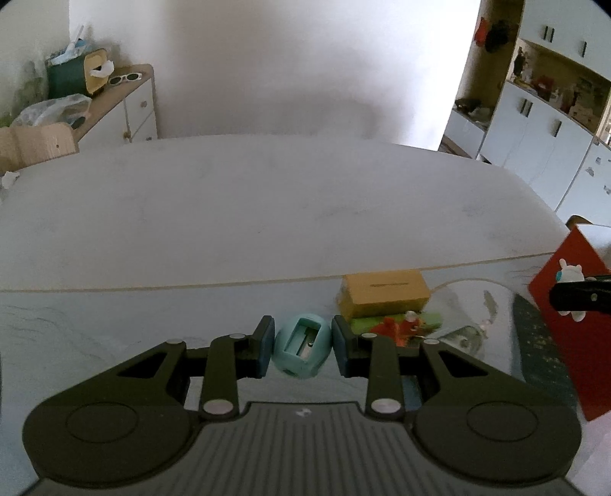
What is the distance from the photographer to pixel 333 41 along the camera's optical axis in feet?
2.39

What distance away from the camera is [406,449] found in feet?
0.14

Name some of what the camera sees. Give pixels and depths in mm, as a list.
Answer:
- white table (267, 198): 289 mm
- teal pencil sharpener (302, 345): 125 mm
- yellow box (384, 294): 198 mm

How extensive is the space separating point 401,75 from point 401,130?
0.23 metres

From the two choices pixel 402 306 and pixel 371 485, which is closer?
pixel 371 485

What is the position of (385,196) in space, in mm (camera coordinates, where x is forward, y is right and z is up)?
(356, 99, 75)

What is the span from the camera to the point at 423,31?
0.70 meters

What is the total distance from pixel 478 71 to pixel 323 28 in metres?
2.29

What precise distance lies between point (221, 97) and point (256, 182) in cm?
73.0

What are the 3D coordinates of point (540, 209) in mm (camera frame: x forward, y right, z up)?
(429, 472, 92)

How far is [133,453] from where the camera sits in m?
0.04

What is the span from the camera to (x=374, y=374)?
0.07 metres

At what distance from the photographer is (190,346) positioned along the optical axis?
163 mm

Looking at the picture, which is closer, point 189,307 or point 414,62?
point 189,307

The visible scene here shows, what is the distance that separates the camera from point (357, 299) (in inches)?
7.54

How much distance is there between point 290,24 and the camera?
26.41 inches

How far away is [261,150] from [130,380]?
0.34 m

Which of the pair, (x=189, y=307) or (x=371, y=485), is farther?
(x=189, y=307)
